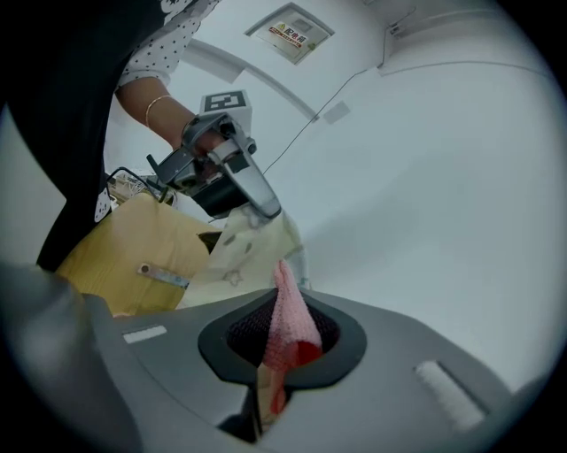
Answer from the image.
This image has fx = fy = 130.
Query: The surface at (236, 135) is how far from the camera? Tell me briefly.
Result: The surface at (236, 135) has a depth from the camera of 136 mm.
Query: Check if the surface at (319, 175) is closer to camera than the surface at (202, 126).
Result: nope
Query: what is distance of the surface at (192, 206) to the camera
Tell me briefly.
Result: The surface at (192, 206) sits 1034 mm from the camera.
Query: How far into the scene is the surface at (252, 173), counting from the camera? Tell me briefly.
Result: The estimated depth of the surface at (252, 173) from the camera is 133 mm.
